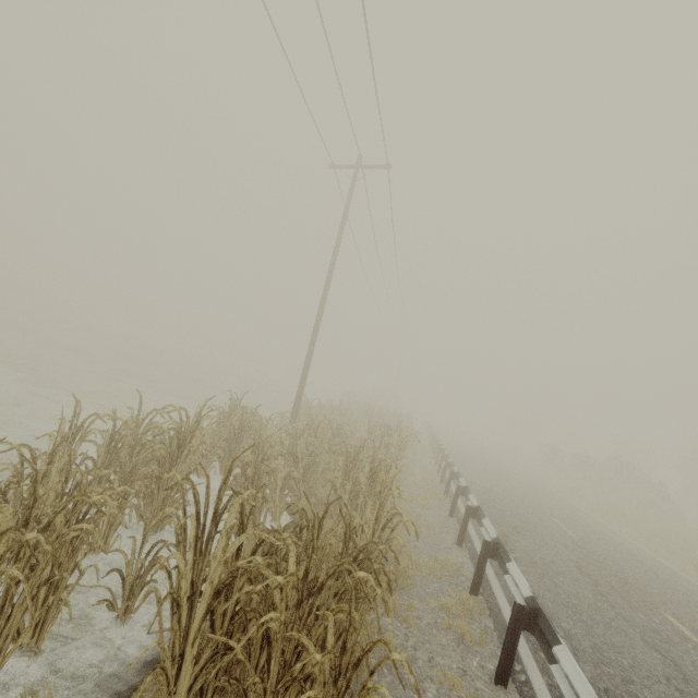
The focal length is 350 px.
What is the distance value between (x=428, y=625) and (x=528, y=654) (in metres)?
1.28

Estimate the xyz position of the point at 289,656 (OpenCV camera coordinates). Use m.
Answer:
(-0.41, 2.10, 2.38)

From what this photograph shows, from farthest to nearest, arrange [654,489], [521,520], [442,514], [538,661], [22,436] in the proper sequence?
[654,489]
[521,520]
[442,514]
[22,436]
[538,661]

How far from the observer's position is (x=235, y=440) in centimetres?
843

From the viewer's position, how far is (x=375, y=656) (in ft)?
12.8

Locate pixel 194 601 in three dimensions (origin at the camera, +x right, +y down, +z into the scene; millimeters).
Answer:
(-1183, 1936, 2676)

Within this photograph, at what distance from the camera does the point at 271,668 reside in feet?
7.36

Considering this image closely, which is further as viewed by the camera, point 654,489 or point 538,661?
point 654,489

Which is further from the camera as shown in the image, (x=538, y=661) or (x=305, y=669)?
(x=538, y=661)

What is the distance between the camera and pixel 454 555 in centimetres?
726

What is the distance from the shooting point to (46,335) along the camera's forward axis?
24906 mm

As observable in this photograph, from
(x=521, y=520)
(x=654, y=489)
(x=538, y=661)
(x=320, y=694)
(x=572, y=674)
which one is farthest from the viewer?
(x=654, y=489)

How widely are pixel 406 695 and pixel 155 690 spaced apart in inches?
92.5

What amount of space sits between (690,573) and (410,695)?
14.4 m

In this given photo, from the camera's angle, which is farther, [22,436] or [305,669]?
[22,436]

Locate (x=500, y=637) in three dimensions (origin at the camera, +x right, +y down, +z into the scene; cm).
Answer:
(210, 400, 484)

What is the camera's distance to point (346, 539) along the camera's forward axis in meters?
3.20
